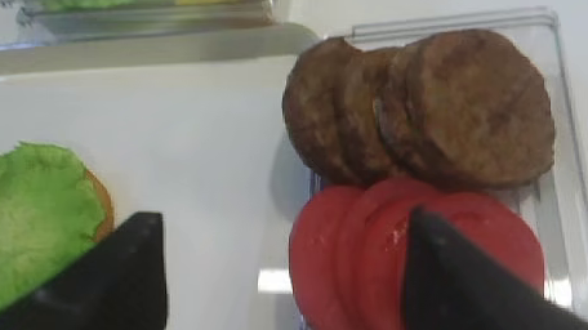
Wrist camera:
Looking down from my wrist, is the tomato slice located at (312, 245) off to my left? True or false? False.
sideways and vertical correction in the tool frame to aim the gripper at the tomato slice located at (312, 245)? Right 1.4 centimeters / down 9.6 centimeters.
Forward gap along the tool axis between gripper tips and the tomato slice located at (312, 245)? 15.7 centimeters.
